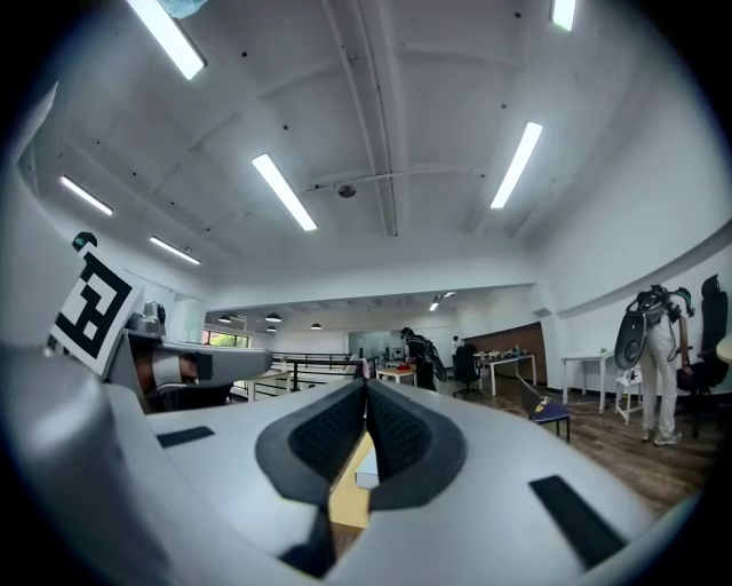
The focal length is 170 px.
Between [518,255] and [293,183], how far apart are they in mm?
4555

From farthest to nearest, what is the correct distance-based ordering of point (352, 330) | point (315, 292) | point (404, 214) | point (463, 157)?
point (352, 330) > point (315, 292) > point (404, 214) > point (463, 157)

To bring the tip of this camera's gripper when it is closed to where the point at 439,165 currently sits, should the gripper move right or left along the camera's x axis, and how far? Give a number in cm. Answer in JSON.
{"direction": "right", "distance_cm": 106.2}

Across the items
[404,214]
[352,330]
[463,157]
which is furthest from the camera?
[352,330]

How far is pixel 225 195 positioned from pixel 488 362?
6.41 meters

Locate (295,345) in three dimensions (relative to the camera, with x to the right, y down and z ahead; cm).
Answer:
(-288.4, 201.6, 639.3)

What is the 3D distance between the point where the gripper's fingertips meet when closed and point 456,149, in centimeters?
291.9

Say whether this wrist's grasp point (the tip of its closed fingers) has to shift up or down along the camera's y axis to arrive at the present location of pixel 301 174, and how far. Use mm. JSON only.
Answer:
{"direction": "up", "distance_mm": 1922}

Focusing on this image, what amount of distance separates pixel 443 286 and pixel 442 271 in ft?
1.00

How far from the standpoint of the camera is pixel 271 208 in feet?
9.47

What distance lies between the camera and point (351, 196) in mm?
1881

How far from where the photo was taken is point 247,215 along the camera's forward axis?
9.747 feet

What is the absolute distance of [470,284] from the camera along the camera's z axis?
2965 mm

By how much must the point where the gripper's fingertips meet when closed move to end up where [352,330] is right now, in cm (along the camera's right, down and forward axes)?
(-56.1, 126.9, 613.1)

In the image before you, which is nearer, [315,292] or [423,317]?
[315,292]

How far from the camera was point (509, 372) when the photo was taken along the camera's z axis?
406.1 cm

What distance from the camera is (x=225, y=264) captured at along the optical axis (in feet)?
14.49

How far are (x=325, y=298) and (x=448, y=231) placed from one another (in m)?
2.96

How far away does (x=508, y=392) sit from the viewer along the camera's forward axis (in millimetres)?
2972

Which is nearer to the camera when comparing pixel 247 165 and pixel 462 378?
pixel 247 165

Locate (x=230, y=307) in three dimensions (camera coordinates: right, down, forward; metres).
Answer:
(-3.709, 0.348, 3.904)

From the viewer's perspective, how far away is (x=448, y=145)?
1768 millimetres

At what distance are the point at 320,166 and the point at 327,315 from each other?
5.24 m

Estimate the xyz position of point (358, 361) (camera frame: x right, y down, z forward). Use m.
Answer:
(-0.177, 1.221, 3.023)

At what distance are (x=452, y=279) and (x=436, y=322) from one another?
3.72 meters

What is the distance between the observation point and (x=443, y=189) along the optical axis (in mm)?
2481

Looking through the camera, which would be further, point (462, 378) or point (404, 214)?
point (462, 378)
